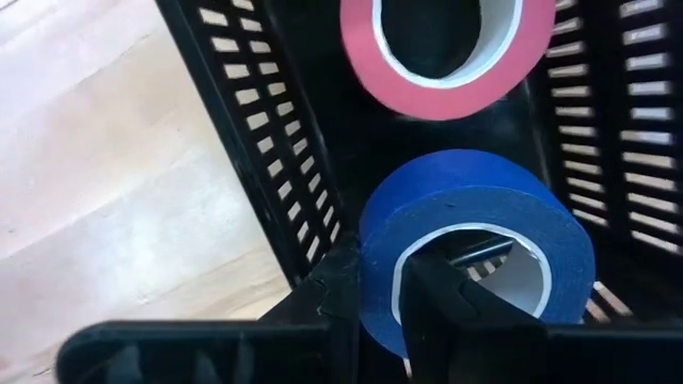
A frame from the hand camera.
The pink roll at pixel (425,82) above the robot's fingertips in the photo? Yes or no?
yes
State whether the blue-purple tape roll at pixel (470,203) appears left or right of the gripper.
right
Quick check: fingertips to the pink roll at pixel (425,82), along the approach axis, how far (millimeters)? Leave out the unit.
14
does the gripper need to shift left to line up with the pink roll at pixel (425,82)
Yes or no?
no
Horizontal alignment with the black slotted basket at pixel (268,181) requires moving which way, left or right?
left
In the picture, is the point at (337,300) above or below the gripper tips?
below
